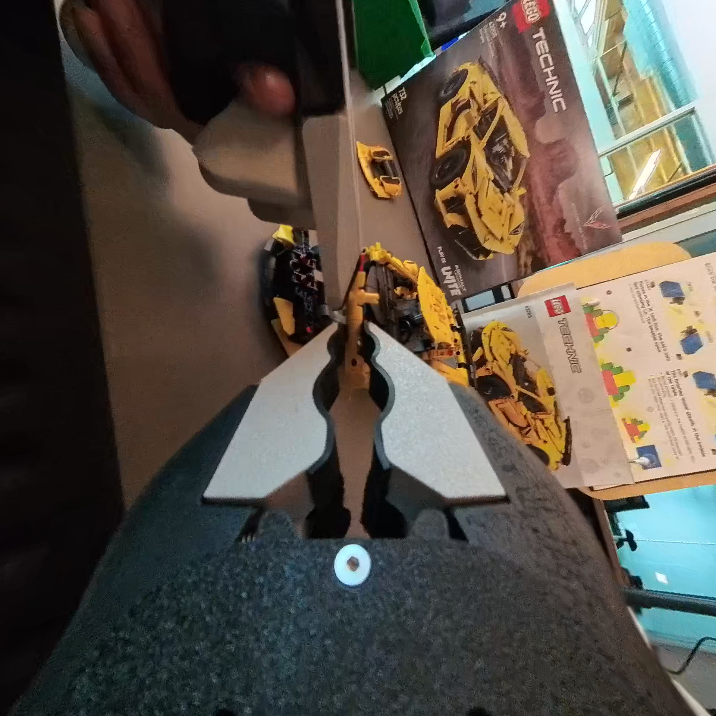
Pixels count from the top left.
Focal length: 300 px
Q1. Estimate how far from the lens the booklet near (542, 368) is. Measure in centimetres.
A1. 41.6

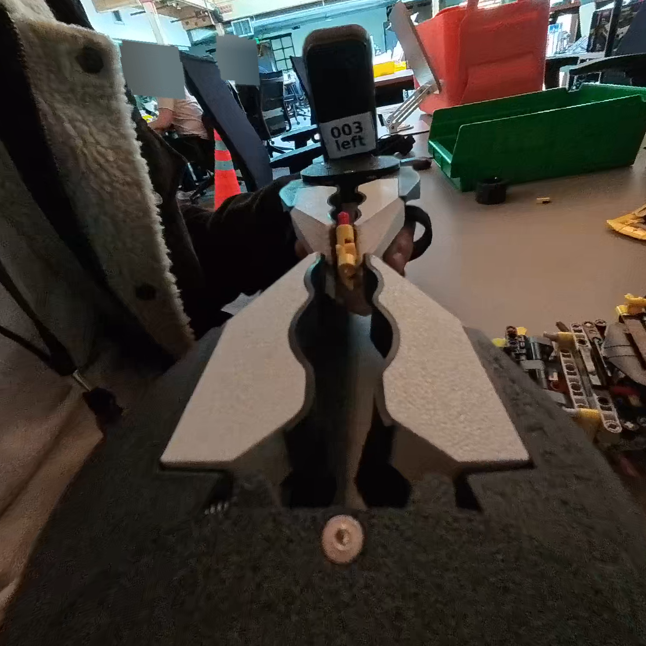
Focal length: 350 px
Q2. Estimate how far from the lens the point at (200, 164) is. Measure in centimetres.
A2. 327.1

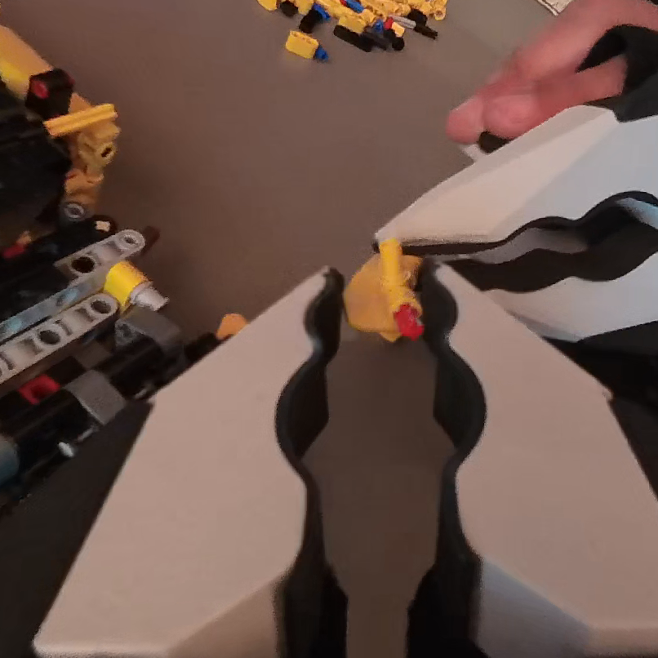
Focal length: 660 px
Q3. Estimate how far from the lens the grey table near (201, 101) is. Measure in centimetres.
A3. 28.5

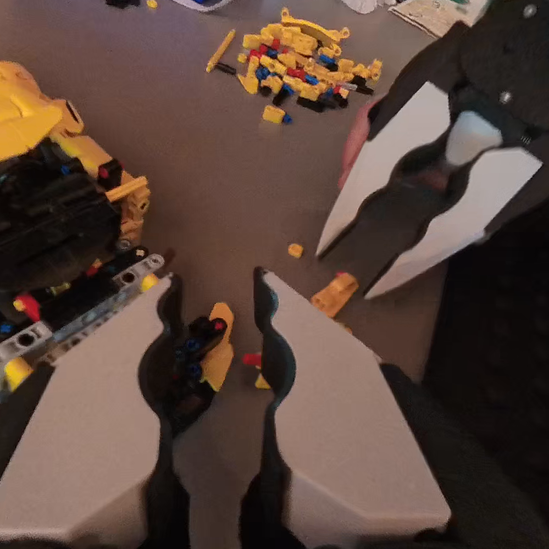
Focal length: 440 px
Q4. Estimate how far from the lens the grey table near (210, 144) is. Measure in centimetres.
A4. 31.2

